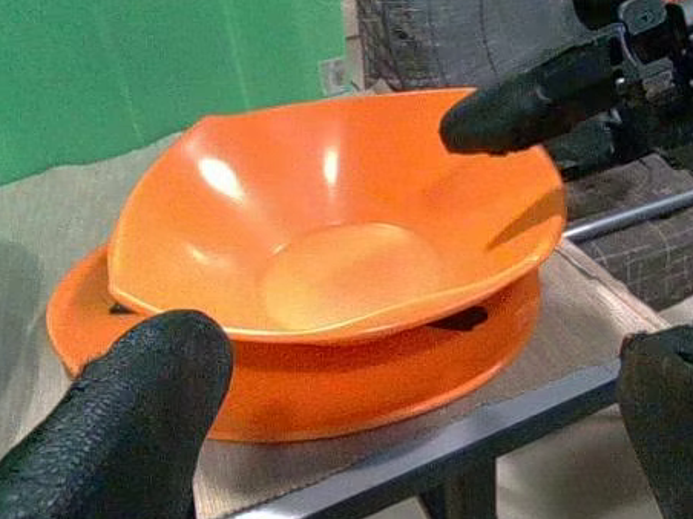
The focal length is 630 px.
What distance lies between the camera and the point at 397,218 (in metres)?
0.33

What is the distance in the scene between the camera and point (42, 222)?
1.306ft

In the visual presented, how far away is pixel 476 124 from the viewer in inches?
9.10

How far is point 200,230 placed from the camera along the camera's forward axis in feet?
0.99

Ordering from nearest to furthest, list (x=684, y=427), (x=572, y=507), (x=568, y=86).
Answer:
(x=684, y=427)
(x=568, y=86)
(x=572, y=507)

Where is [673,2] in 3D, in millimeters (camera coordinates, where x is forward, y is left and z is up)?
(175, -92, 72)

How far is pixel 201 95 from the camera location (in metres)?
0.46

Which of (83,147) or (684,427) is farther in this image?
(83,147)

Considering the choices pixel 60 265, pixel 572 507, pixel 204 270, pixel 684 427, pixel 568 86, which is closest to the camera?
pixel 684 427

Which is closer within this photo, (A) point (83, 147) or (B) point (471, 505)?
(B) point (471, 505)

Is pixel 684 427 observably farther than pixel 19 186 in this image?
No

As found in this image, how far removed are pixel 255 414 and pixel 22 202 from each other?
0.28 meters

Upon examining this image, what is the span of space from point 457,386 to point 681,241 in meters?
0.67

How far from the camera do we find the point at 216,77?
0.46 m

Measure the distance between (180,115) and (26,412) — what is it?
262 millimetres

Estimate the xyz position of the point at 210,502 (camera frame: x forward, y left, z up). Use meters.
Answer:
(0.220, 0.048, -0.086)

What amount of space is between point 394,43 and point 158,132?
12.08 inches

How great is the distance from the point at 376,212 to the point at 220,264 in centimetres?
8.6

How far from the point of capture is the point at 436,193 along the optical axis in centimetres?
31.5

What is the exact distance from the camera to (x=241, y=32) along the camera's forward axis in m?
0.45

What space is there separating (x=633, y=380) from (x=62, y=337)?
233 mm

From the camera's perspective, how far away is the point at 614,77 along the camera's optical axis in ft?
0.61

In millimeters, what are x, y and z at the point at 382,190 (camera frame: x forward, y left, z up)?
(329, -19, 36)
